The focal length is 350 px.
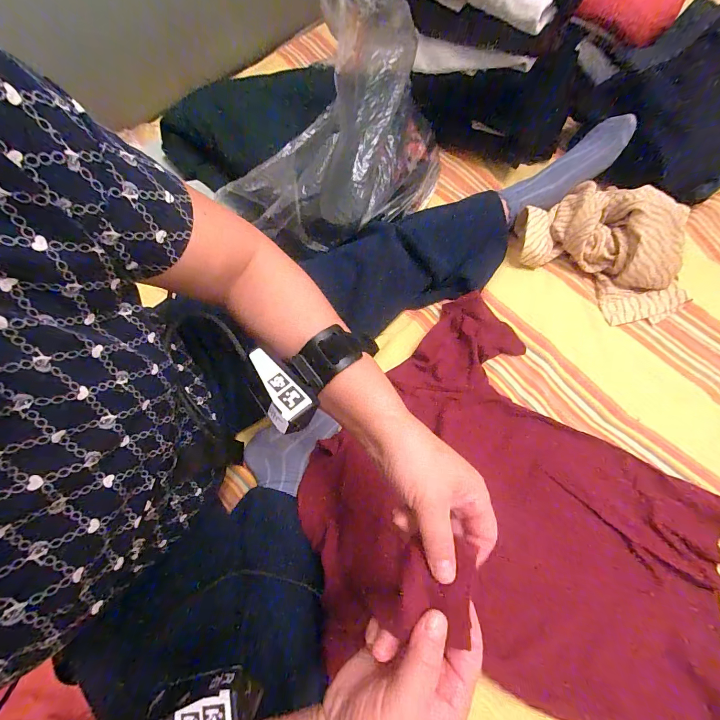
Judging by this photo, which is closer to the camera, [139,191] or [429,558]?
[139,191]

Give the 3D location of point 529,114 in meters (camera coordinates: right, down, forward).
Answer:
(0.295, -0.427, 0.607)

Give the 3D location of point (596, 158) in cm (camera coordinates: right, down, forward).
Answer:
(38.0, -32.5, 56.1)

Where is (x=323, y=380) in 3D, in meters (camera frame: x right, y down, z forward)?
(-0.029, 0.016, 0.276)

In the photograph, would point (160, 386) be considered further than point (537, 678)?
No

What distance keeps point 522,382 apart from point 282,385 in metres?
0.385

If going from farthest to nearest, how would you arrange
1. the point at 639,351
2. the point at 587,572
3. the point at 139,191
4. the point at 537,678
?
the point at 639,351 > the point at 587,572 > the point at 537,678 > the point at 139,191

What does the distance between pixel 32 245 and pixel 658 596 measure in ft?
2.120

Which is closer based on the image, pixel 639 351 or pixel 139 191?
pixel 139 191

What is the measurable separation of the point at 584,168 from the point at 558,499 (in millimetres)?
522

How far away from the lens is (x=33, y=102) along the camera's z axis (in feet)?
0.526

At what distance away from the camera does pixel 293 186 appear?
416 millimetres

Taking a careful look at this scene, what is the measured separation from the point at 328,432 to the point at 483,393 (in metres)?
0.228

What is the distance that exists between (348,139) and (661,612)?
26.29 inches

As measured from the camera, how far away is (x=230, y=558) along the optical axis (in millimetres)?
426

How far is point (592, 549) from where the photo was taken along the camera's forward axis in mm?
429

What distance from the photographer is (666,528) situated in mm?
429

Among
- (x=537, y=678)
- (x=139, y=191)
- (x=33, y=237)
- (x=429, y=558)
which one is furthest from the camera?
(x=537, y=678)

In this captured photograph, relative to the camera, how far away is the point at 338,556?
430 millimetres

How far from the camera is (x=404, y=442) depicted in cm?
25.8

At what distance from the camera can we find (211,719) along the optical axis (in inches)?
8.16

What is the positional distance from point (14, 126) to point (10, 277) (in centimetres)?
6.6

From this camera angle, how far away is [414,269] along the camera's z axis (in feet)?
1.692
